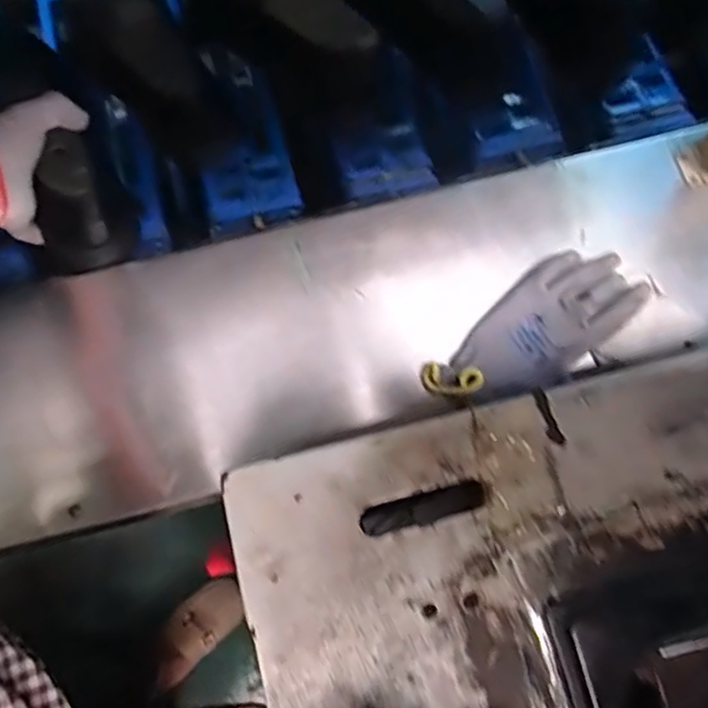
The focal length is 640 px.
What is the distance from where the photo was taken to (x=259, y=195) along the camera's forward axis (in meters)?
0.641

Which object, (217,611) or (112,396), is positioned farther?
(217,611)

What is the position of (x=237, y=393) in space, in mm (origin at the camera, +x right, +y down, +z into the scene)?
(-103, 35, 564)

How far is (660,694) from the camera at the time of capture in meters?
0.381

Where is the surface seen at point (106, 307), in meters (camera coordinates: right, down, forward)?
(-0.228, -0.043, 0.588)

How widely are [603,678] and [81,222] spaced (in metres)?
0.512

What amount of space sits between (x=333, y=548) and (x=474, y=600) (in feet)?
0.290

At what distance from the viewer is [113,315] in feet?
1.925

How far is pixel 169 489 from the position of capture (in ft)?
1.788

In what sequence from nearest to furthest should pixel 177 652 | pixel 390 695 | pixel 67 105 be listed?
pixel 390 695 < pixel 67 105 < pixel 177 652

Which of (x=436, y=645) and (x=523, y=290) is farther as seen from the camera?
(x=523, y=290)

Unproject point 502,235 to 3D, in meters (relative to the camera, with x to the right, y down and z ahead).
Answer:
(0.140, -0.112, 0.602)

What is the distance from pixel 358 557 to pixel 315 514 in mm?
36

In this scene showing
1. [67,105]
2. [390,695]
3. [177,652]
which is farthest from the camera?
[177,652]

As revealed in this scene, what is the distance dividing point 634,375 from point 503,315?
170 millimetres

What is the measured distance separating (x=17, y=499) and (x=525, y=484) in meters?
0.426

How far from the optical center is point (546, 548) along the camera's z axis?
382 mm

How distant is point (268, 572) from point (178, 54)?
1.592 ft

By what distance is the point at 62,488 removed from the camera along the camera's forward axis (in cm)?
55.1

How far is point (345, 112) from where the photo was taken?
0.634 m

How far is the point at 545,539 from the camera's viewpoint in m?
0.383

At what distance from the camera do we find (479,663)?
366 millimetres

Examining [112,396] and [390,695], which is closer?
[390,695]
